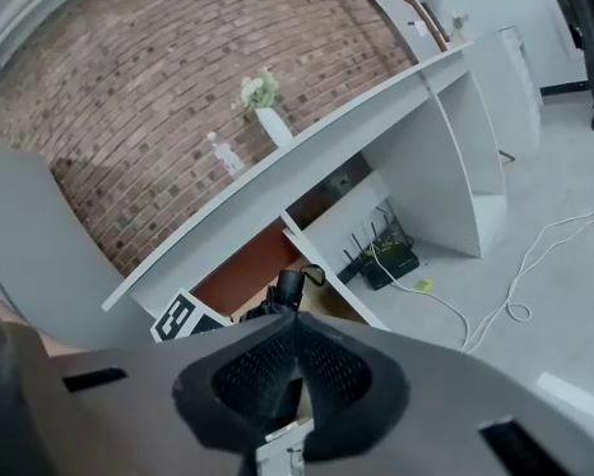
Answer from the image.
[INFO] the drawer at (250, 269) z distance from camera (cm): 39.0
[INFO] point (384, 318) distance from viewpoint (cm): 72.0
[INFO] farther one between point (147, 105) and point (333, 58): point (333, 58)
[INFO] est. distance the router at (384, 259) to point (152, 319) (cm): 108.9
